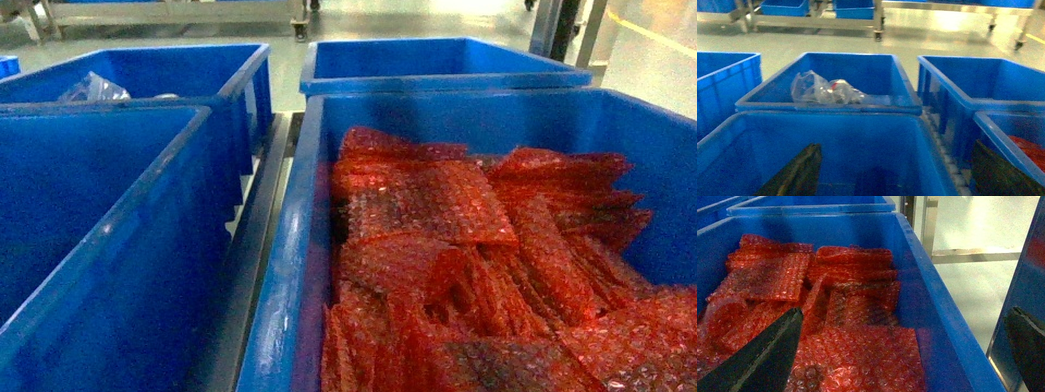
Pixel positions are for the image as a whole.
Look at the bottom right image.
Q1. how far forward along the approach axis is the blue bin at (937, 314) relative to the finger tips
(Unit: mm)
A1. 72 millimeters.

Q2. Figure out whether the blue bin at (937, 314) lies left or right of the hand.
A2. Right.

